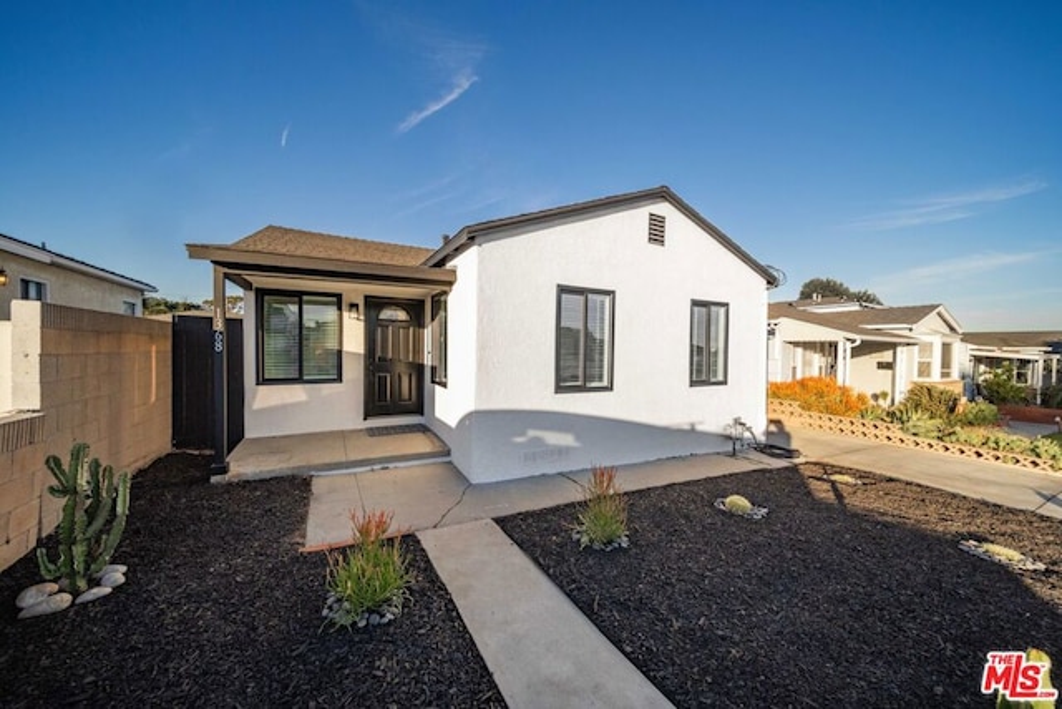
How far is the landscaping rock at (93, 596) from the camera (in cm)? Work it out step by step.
Edges: (74, 602), (112, 587)
True span ≈ 29.2 cm
Apparent span = √((112 − 74)² + (602 − 587)²) = 41 px
Focal length ≈ 410 px
Distance from the camera = focal length × true span / apparent span = 410 × 29.2 / 41 = 292.0 cm
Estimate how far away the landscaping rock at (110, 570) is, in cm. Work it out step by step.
Edges: (96, 574), (128, 568)
True span ≈ 25.3 cm
Apparent span = √((128 − 96)² + (574 − 568)²) = 33 px
Distance from the camera = focal length × true span / apparent span = 410 × 25.3 / 33 = 314.3 cm
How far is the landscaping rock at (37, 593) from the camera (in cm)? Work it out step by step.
Edges: (15, 603), (57, 584)
True span ≈ 31.6 cm
Apparent span = √((57 − 15)² + (603 − 584)²) = 46 px
Distance from the camera = focal length × true span / apparent span = 410 × 31.6 / 46 = 281.7 cm
